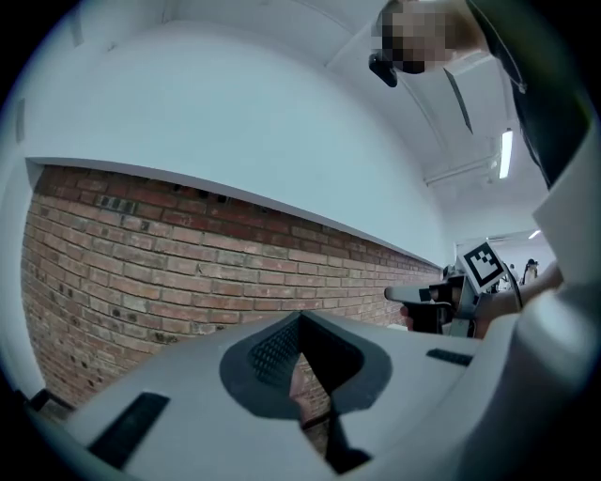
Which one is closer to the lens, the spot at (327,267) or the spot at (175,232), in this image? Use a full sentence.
The spot at (327,267) and the spot at (175,232) differ in depth, and the closer of them is the spot at (175,232).
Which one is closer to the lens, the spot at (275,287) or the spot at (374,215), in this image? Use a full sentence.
The spot at (275,287) and the spot at (374,215) differ in depth, and the closer of them is the spot at (275,287).
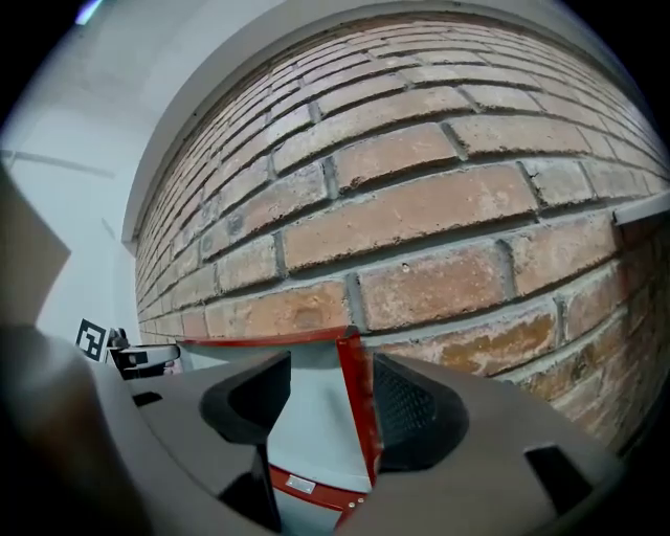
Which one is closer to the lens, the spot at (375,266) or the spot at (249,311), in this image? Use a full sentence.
The spot at (375,266) and the spot at (249,311) differ in depth, and the closer of them is the spot at (375,266).
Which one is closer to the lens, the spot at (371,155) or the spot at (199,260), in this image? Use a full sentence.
The spot at (371,155) and the spot at (199,260) differ in depth, and the closer of them is the spot at (371,155).
